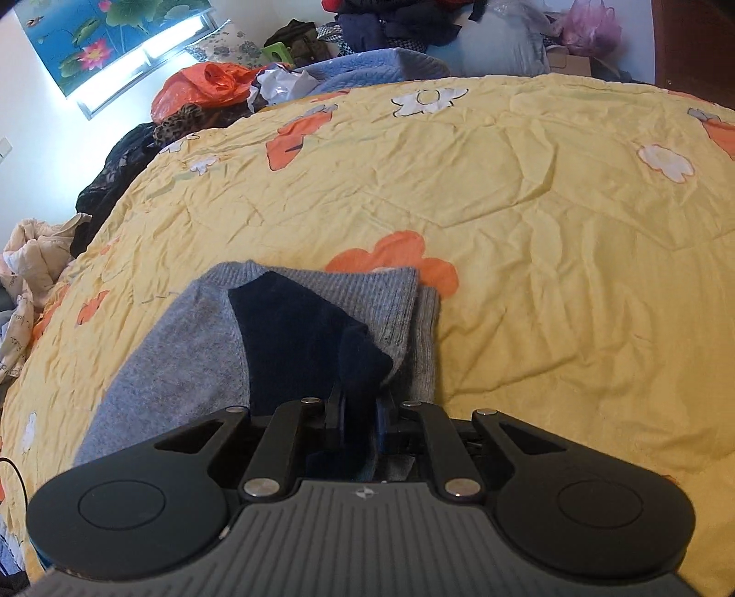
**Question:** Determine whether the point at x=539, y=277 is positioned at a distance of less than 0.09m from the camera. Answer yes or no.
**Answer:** no

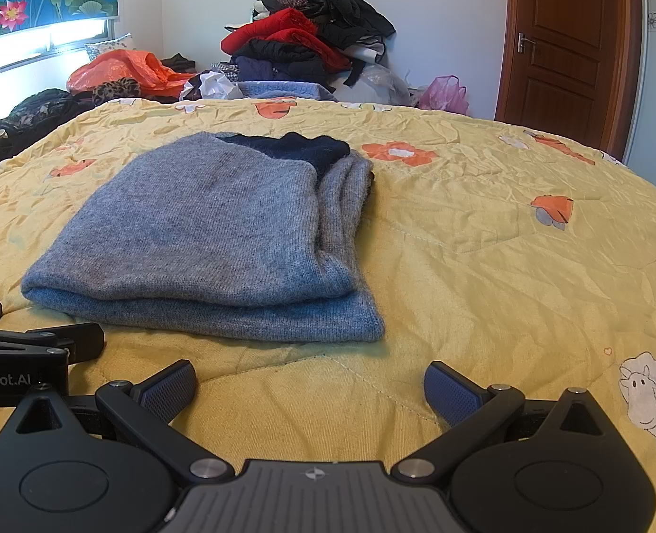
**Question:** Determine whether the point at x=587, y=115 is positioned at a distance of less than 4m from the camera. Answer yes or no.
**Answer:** yes

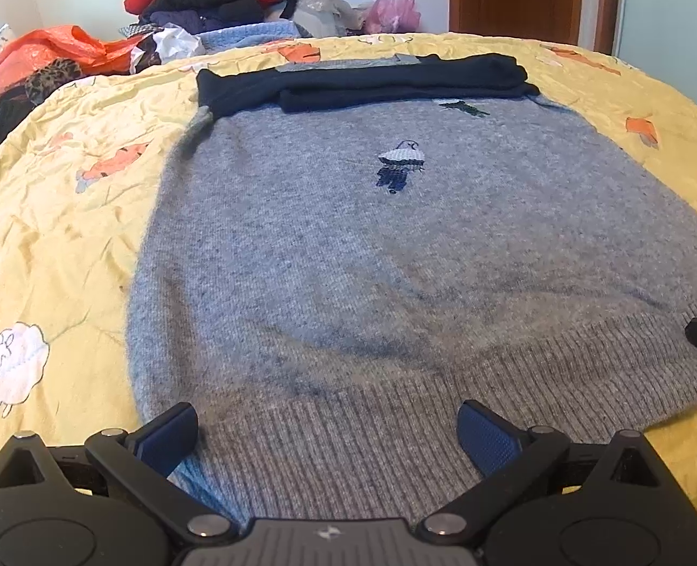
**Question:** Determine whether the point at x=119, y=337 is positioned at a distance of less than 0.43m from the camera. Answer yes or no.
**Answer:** yes

